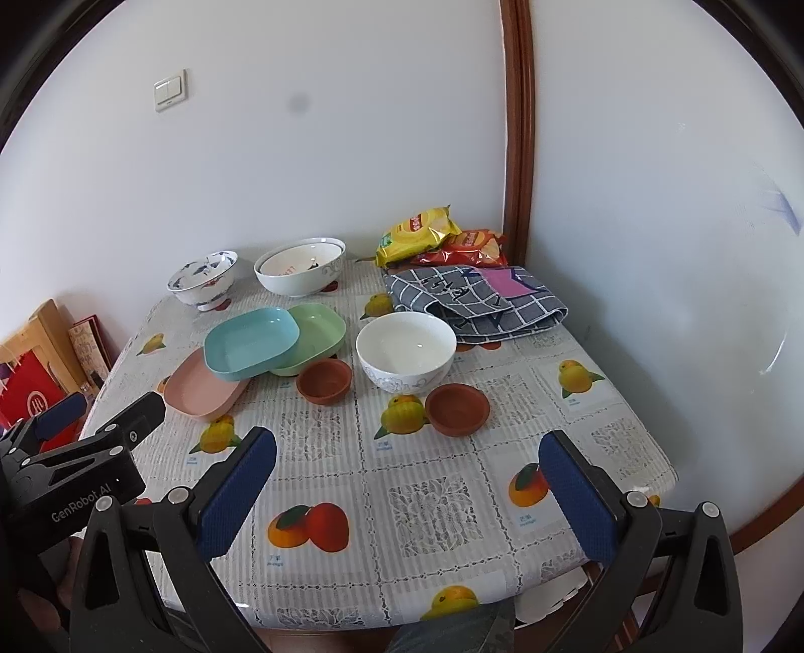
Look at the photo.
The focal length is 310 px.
Determine the physical width of the plain white bowl @ column 406, row 352. [m]
=> 0.118 m
The green plate @ column 322, row 329 vs the blue plate @ column 252, row 343, which is nearer the lens?
=> the blue plate
Find the distance between the big white bowl @ column 210, row 291 and the camera. [m]
=> 0.529 m
distance from camera to the plain white bowl @ column 406, row 352? [m]
=> 0.419 m
